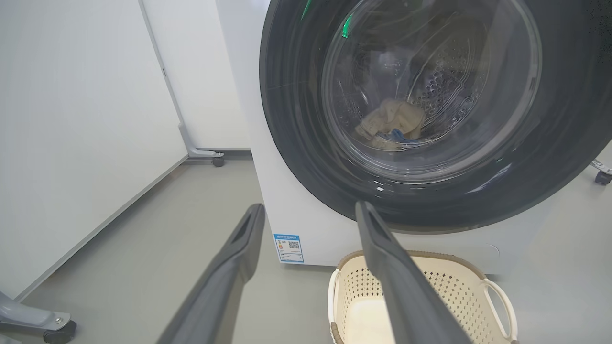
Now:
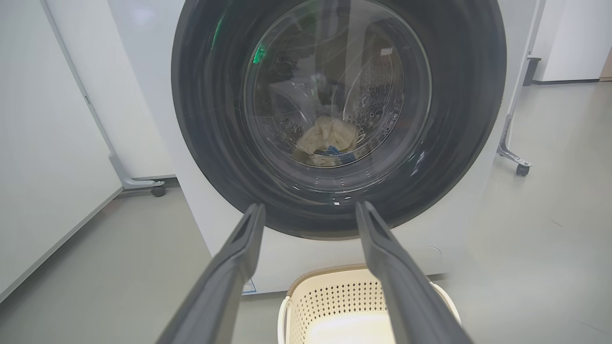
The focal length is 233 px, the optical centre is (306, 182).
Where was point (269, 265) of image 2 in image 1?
[320, 240]
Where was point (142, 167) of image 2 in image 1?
[205, 139]
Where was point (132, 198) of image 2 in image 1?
[195, 166]
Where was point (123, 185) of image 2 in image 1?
[188, 153]
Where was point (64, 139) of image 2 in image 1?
[144, 107]
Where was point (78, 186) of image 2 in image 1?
[152, 150]
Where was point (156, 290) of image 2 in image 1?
[216, 247]
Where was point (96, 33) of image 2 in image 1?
[176, 10]
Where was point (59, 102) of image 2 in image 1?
[142, 74]
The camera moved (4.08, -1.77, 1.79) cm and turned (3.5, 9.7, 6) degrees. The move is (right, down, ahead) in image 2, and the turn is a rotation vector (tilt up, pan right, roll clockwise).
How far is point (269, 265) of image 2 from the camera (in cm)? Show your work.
Match in image 1: (320, 240)
Lens distortion: small
Corrected for the turn = (320, 240) rotated by (-3.5, -9.7, -6) degrees = (287, 256)
Disparity in x = 287 - 269 = 18 px
Pixels from centre = 287 - 306 = -19 px
Depth = (focal length * move right - pixels from centre * move ahead) / disparity = (233 * 4.08 - (-19) * 1.79) / 18 = (950.64 - (-34.01)) / 18 = 984.65 / 18 = 54.7 cm
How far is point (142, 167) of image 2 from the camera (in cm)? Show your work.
Match in image 1: (205, 139)
Lens distortion: small
Corrected for the turn = (205, 139) rotated by (-3.5, -9.7, -6) degrees = (151, 164)
Disparity in x = 151 - 142 = 9 px, too small to triangulate
Depth ≈ 98.6 cm
